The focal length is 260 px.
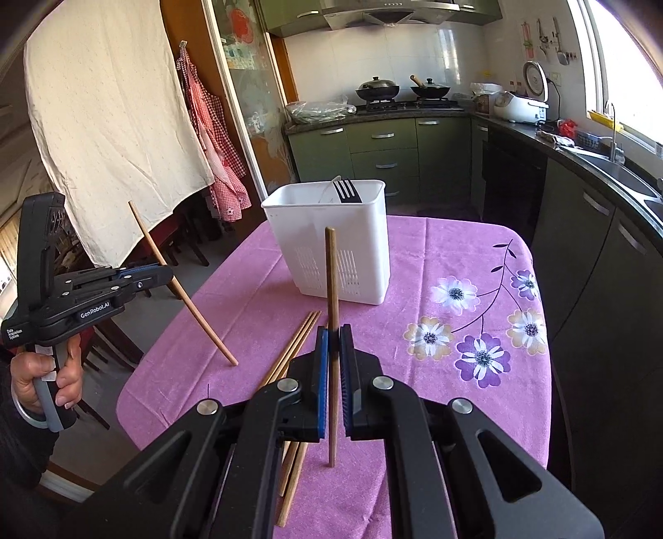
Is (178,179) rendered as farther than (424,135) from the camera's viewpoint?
No

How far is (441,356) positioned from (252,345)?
0.250 meters

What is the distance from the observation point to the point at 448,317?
0.997 ft

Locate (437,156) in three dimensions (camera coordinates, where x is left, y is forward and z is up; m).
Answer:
(-0.755, 1.534, 0.815)

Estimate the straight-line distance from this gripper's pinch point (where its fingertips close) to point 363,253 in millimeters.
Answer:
175

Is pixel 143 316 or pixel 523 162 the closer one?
pixel 523 162

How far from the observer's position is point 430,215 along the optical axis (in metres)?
1.772

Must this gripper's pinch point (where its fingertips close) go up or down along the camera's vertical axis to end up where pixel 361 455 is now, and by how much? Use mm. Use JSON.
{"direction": "down", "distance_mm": 142}

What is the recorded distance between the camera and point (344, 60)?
5.093ft

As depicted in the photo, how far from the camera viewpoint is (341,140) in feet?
5.182

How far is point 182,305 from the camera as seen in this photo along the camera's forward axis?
1.622 meters

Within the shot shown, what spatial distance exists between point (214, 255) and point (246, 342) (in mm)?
1914

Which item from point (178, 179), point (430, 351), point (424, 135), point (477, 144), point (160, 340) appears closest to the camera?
point (430, 351)

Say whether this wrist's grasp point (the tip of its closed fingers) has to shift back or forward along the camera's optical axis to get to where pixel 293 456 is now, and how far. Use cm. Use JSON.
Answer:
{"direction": "forward", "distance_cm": 8.1}

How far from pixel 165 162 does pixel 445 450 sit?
1360 mm

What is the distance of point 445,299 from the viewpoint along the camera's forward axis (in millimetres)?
328

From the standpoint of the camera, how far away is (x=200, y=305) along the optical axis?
0.430m

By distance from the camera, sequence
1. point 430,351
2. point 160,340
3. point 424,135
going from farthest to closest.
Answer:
point 424,135 → point 160,340 → point 430,351

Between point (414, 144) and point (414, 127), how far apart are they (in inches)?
4.87

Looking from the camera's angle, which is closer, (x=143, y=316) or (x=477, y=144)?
(x=477, y=144)

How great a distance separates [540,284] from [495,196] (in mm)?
611

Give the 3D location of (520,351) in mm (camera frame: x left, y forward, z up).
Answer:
(-233, 235, -95)

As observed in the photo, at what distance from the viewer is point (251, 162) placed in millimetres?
1165

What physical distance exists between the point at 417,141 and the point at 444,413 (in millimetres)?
1796

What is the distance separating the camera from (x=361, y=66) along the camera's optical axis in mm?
1568

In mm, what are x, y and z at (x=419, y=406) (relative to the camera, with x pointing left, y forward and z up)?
(-28, 67, -40)

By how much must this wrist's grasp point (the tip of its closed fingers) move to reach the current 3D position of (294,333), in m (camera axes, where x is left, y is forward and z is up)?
(0.049, 0.213, -0.046)
